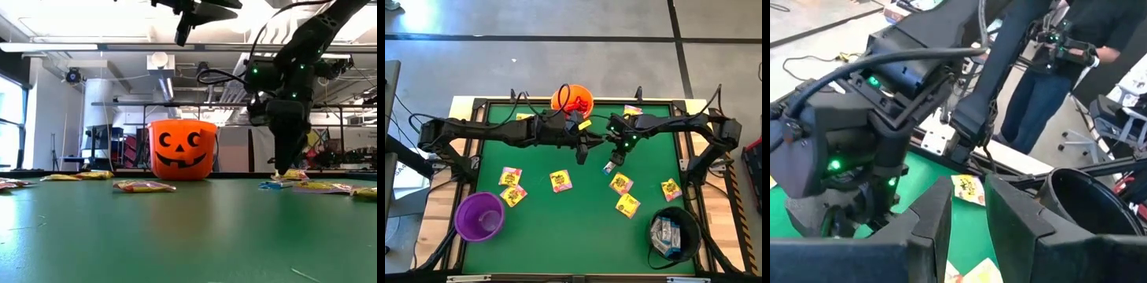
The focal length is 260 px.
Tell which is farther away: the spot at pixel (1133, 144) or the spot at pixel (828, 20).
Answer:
The spot at pixel (828, 20)
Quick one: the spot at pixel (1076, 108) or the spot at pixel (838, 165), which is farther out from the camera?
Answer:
The spot at pixel (1076, 108)
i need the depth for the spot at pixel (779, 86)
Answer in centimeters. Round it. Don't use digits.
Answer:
One hundred eighty-seven centimetres
